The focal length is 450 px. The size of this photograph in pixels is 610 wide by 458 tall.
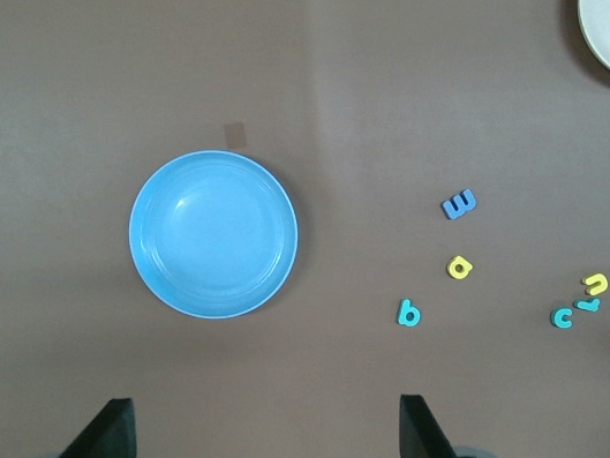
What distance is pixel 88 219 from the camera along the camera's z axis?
1.788 ft

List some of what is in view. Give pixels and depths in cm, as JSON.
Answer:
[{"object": "blue plate", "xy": [215, 234], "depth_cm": 54.1}]

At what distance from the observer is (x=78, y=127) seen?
1.757 ft

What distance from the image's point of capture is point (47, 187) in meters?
0.542

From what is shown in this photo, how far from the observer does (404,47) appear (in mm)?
528

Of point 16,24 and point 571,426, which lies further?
point 571,426

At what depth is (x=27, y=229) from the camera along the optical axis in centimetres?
54.6

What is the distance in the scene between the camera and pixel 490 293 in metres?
0.551

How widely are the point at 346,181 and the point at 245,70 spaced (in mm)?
178

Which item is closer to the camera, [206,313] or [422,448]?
[422,448]

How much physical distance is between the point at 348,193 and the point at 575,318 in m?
0.323

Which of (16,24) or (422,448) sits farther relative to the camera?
(16,24)

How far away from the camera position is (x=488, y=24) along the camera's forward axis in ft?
1.726

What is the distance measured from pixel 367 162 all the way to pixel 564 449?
44.6 centimetres

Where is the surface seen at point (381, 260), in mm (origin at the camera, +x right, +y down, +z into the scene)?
(93, 38, 548)

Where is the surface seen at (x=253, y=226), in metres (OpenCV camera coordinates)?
(-0.063, -0.003, 0.539)

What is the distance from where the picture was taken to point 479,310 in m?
0.553

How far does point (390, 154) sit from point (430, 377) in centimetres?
28.3
